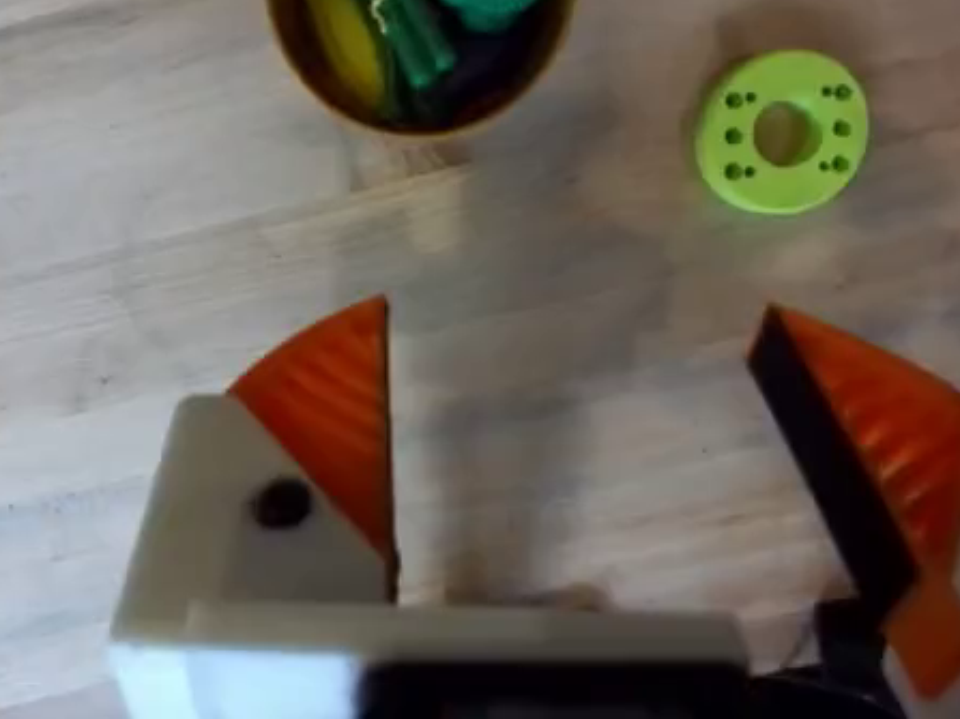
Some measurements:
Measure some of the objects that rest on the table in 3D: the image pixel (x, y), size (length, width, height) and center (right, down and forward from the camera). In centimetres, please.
- lime green plastic disc: [827, 108]; [9.3, 8.7, 2.3]; [16.9, -12.9, 47.8] cm

